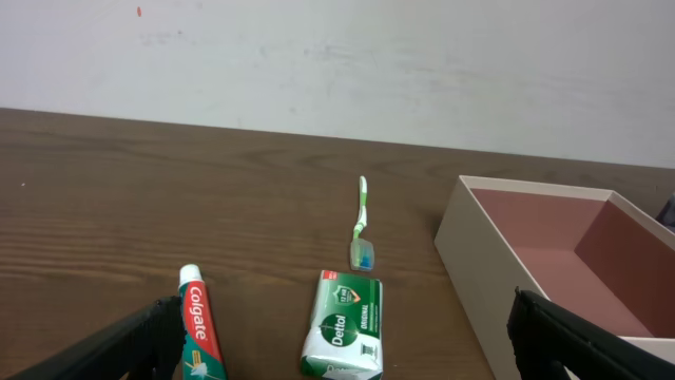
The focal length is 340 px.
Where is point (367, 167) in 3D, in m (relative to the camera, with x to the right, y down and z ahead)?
(0.042, -0.037, 0.548)

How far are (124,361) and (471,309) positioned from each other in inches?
11.80

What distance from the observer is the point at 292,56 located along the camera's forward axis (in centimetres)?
54.4

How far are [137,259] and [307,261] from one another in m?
0.160

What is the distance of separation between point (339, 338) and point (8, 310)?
25.2 cm

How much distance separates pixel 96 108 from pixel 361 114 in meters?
0.442

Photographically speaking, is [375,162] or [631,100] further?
[631,100]

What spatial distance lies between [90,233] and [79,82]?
33.3 cm

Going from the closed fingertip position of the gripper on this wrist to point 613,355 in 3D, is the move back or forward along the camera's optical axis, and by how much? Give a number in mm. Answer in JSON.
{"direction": "back", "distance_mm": 34}

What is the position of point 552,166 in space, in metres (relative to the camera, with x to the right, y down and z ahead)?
(0.410, -0.047, 0.661)

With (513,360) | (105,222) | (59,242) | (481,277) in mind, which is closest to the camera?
(513,360)

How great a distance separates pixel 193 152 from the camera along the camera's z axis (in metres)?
0.510

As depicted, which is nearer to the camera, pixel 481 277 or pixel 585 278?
pixel 481 277

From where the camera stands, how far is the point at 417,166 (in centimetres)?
57.4

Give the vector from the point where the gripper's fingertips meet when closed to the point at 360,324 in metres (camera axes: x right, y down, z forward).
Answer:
(0.015, 0.067, 0.163)

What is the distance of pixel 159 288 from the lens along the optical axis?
0.295m

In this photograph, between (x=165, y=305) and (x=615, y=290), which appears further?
(x=615, y=290)

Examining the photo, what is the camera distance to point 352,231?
0.401 meters

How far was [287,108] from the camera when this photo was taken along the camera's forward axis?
590 millimetres

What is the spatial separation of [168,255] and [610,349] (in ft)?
1.129

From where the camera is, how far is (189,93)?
561 millimetres

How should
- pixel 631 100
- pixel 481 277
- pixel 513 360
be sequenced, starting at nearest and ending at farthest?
pixel 513 360
pixel 481 277
pixel 631 100

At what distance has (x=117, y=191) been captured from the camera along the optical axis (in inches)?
15.88

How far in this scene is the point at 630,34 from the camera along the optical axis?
57.2 centimetres

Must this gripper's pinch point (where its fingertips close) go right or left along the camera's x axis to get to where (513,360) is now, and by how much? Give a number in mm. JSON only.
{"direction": "right", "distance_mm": 128}

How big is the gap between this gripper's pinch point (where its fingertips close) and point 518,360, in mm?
51

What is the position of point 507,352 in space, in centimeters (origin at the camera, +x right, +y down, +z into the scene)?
(12.7, 12.2, 25.8)
